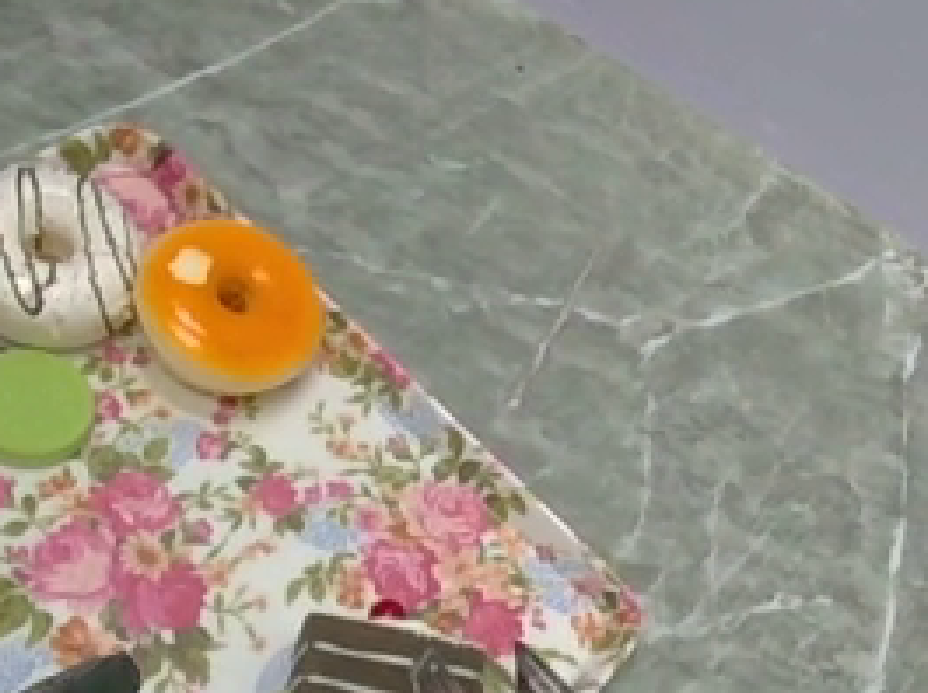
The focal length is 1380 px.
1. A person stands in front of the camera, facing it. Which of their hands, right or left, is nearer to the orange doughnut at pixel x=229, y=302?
Right.
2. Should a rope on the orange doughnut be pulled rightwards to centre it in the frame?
Yes.
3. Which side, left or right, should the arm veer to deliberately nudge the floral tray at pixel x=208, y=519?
Left.
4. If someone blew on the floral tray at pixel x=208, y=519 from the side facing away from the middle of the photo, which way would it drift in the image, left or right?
Right.
